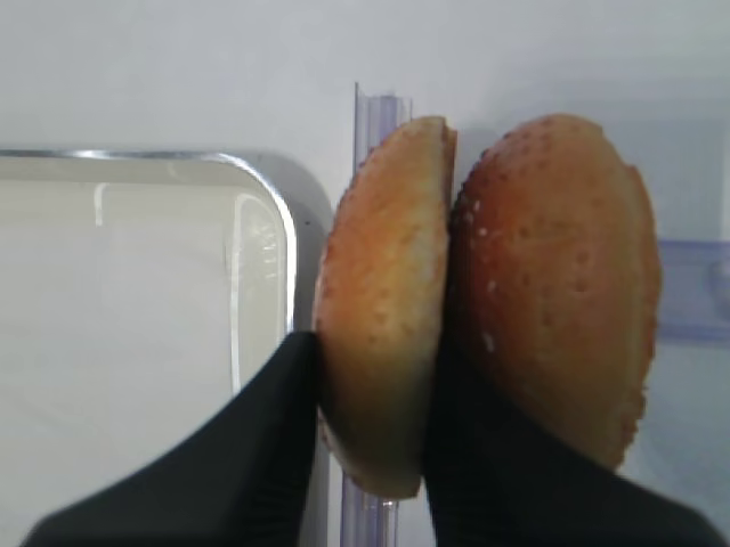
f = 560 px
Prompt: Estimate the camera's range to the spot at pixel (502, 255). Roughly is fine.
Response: Its depth is about 4 in.

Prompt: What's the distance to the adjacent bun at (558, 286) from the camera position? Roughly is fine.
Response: The camera is 4 in from the adjacent bun at (558, 286).

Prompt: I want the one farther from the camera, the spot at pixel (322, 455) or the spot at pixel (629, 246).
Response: The spot at pixel (322, 455) is further away.

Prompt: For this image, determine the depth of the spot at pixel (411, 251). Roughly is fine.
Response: 4 in or so.

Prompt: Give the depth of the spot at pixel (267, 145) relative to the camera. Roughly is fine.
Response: Maybe 8 in.

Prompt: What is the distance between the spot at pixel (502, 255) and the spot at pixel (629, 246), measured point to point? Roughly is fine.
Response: approx 1 in

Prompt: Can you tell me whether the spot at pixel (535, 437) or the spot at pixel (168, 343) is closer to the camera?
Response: It's the spot at pixel (535, 437).

